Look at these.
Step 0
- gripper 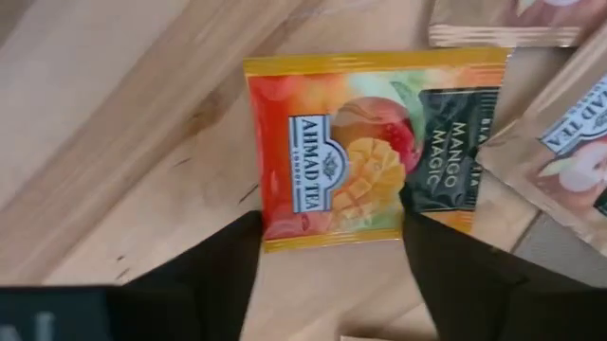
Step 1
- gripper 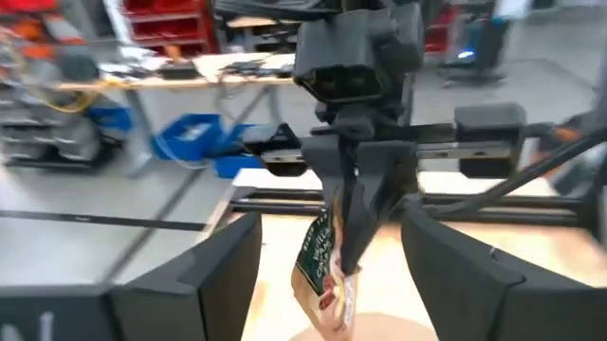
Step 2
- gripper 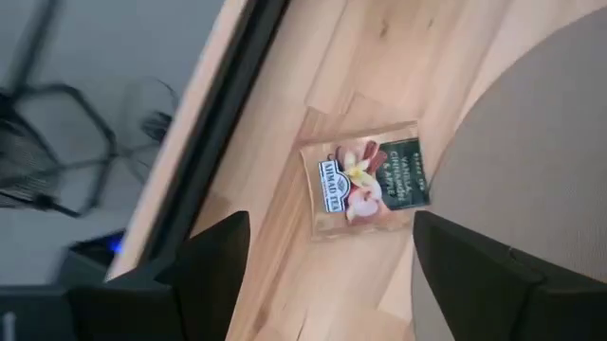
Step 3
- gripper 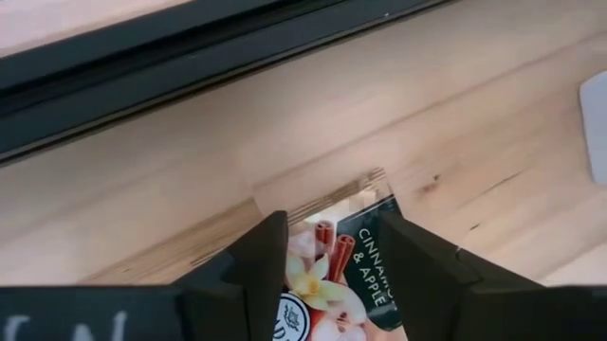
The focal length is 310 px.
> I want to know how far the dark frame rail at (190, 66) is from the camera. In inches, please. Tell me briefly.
3.4 inches or so.
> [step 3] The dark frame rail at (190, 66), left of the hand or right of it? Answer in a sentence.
The answer is left.
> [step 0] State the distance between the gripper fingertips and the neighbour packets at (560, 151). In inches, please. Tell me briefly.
Roughly 2.9 inches.
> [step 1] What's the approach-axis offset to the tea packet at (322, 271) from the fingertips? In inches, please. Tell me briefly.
Close to 1.6 inches.
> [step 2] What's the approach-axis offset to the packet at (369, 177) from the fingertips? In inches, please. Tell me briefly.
Approximately 3.3 inches.
